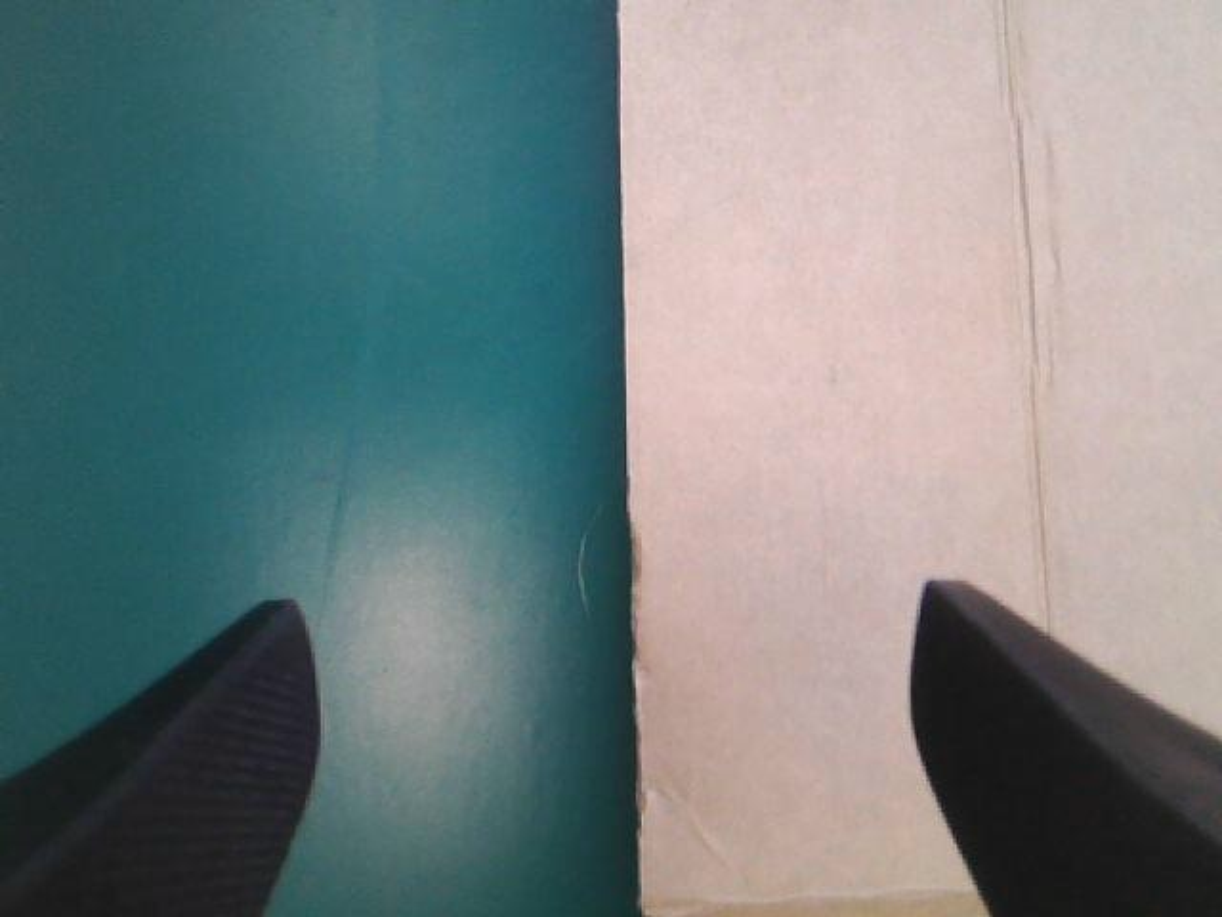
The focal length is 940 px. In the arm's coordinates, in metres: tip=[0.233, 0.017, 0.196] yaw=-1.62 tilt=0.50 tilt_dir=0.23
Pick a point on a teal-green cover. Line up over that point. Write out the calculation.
Teal-green cover: at (312, 314)
Spot straight below the gripper: (681, 587)
Error right in the picture ~ -0.101 m
Error up in the picture ~ 0.078 m
Picture right, in the arm's axes = (cos(yaw), sin(yaw)) = (cos(-1.62), sin(-1.62)) = (-0.049, -0.999)
Picture up, in the arm's axes = (-sin(yaw), cos(yaw)) = (0.999, -0.049)
Move = error right * picture right + error up * picture up = -0.101 * (-0.049, -0.999) + 0.078 * (0.999, -0.049) = (0.083, 0.097) m
New position = tip + move = (0.233, 0.017) + (0.083, 0.097) = (0.316, 0.114) m
Distance to move = sqrt(0.083**2 + 0.097**2) = 0.128 m
Lined up already (within 0.02 m)? 0.128 >= 0.02, so no
